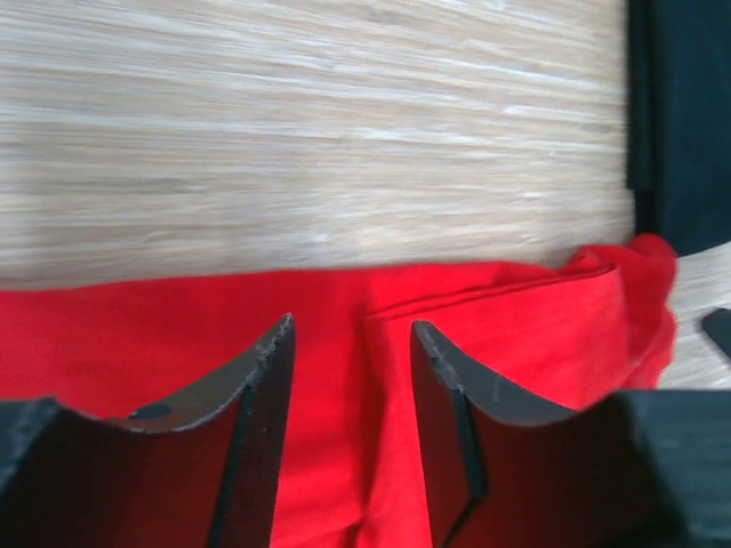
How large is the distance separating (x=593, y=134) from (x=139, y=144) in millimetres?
236

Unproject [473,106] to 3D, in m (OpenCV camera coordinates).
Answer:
(0.052, -0.083, 0.218)

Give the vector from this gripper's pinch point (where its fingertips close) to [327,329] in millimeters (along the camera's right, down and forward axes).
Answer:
(-13, 3, 34)

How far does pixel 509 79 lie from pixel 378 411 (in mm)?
176

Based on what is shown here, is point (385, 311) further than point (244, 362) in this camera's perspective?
Yes

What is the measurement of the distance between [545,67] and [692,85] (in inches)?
3.93

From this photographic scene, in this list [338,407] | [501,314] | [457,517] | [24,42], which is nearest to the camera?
[457,517]

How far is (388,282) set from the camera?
0.643 ft

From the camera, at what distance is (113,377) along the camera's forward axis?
5.71 inches

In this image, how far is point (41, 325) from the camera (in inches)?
5.40

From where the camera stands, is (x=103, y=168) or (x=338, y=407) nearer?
(x=103, y=168)

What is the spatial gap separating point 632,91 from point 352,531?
11.23 inches

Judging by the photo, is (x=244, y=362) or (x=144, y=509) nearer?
(x=144, y=509)

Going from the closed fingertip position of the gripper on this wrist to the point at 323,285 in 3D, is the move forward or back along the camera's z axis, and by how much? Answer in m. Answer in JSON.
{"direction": "forward", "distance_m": 0.034}

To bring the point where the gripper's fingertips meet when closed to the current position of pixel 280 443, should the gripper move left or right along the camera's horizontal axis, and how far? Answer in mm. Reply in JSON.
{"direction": "left", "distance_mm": 20}

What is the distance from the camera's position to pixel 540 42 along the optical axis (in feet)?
0.769

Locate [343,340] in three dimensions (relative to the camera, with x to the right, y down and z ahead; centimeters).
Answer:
(-1.0, 2.7, 18.6)

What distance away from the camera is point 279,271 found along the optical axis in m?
0.179

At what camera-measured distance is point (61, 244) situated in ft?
0.478

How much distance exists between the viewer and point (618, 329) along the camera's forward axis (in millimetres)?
253

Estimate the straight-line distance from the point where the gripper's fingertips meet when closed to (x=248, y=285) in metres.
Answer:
0.049

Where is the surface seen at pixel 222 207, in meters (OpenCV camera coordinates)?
(-0.054, -0.026, 0.168)

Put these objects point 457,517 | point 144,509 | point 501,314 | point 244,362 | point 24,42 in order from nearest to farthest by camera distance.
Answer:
point 144,509
point 457,517
point 244,362
point 24,42
point 501,314

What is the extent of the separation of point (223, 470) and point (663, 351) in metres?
0.303

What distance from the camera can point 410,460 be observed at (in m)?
0.190

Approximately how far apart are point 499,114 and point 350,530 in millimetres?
207

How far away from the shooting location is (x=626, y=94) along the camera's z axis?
10.54 inches
